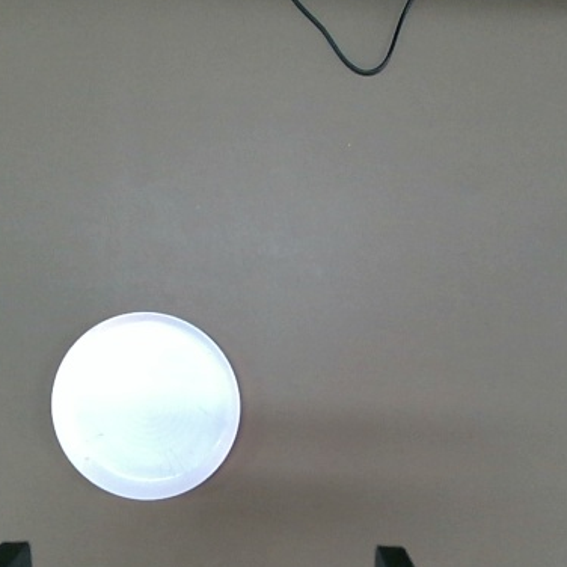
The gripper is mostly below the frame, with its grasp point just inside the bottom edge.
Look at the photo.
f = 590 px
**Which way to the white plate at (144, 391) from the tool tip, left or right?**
Left.

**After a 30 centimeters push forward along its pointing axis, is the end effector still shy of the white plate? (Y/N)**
Y.

